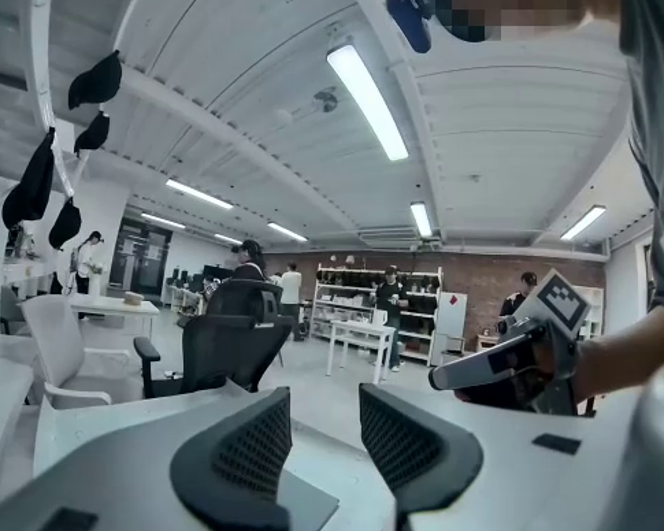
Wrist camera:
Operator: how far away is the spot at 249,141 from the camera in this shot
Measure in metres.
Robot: Around 2.305 metres
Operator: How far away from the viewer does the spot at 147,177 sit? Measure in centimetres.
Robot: Around 286.6 centimetres
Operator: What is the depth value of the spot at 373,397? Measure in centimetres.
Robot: Around 8.6 centimetres
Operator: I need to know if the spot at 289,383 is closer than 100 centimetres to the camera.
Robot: No
